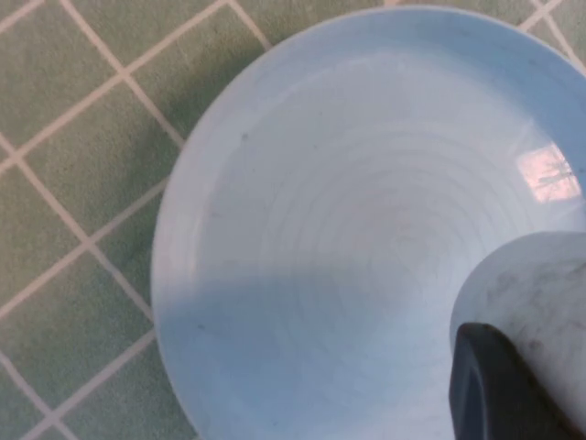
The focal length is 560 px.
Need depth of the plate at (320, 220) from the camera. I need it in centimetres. 21.4
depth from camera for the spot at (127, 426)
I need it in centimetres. 21.3
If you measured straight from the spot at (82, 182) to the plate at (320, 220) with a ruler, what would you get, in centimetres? 9.2
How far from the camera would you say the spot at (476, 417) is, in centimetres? 10.0
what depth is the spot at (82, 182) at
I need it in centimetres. 21.4
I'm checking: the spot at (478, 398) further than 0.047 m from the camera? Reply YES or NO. YES
